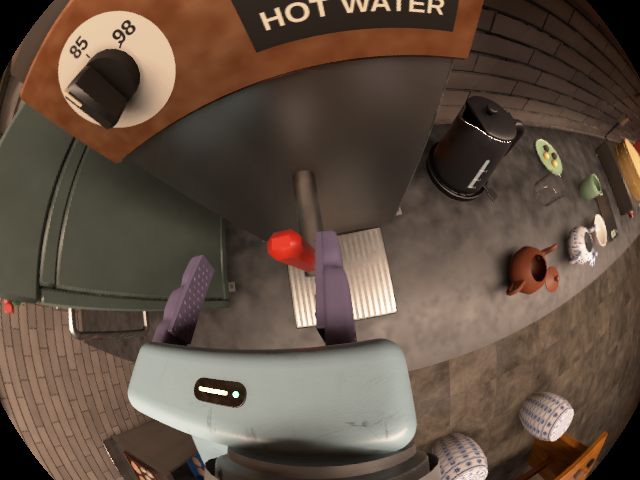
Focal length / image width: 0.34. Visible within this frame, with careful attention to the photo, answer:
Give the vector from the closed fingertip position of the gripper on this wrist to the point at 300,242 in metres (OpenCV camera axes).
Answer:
(-0.009, 0.000, -0.002)

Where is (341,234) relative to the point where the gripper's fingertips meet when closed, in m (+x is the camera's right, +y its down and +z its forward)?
(0.049, -0.014, 0.354)

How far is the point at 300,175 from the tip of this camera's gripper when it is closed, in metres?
0.126

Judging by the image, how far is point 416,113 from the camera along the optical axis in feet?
0.500

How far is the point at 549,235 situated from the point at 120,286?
97.8cm

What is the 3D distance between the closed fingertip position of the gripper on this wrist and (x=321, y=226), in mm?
95

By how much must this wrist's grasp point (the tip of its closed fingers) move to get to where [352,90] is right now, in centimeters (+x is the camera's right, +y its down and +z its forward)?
(2.5, -10.9, 0.9)

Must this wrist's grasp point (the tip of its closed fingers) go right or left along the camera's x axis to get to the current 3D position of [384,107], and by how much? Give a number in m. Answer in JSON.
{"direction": "right", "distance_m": 0.053}

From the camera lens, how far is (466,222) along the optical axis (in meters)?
0.442

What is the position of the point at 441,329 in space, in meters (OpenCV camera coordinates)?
(0.271, 0.199, 0.400)

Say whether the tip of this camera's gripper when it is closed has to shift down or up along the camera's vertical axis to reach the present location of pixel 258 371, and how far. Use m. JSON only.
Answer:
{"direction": "down", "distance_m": 0.035}

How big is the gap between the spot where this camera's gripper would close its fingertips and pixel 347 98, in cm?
11.0

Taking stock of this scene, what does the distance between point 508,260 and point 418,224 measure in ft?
0.891

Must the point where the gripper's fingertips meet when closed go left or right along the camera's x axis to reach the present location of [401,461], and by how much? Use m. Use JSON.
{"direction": "right", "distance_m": 0.020}

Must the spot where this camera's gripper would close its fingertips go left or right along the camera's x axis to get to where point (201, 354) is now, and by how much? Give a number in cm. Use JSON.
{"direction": "left", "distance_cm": 3.8}

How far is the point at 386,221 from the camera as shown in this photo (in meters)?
0.449

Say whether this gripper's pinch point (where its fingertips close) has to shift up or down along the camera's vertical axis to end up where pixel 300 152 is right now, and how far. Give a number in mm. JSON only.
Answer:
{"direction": "up", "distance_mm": 85}

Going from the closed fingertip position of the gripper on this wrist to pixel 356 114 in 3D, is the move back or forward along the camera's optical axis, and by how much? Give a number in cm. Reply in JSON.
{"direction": "forward", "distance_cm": 3.3}

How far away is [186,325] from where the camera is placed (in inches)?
3.68

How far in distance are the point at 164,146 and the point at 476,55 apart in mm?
604
